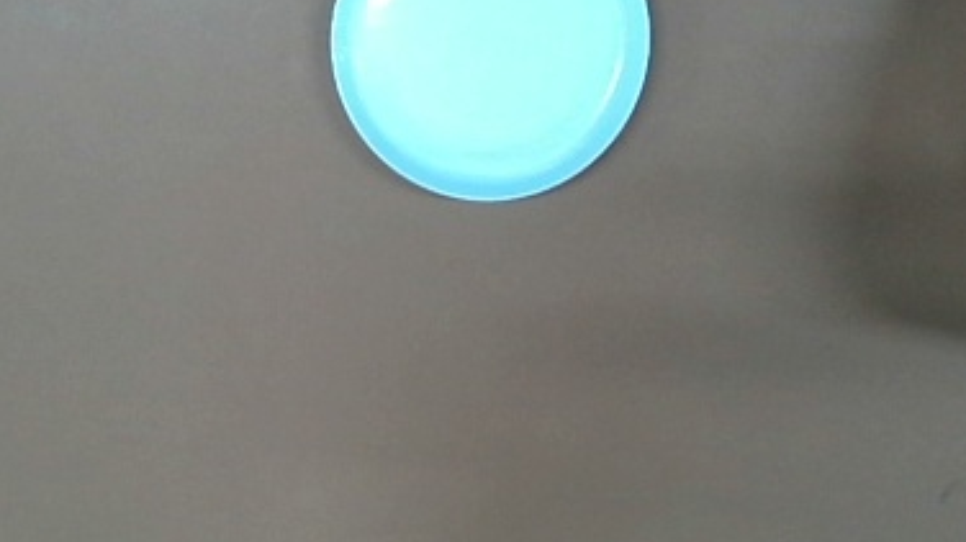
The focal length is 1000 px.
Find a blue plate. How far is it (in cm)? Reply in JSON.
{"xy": [491, 11], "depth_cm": 59.0}
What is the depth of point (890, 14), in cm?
58.3
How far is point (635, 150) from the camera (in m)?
0.607
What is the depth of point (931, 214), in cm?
60.4
